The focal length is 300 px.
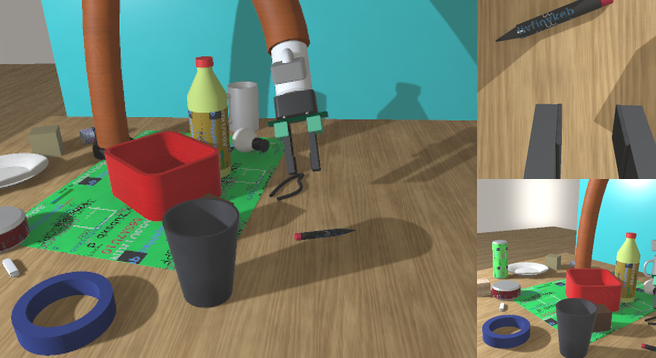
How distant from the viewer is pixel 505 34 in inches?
8.29

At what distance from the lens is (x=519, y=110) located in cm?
21.5

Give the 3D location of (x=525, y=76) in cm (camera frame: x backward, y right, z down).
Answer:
(-21.5, -2.9, -0.9)

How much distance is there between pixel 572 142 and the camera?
206mm

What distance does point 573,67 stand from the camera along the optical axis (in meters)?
0.207

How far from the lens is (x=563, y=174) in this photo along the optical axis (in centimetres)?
20.7

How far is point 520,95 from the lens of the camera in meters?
0.215

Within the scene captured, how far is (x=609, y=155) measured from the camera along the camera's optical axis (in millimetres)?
201

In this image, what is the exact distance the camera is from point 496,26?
0.722ft

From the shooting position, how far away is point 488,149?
219 millimetres
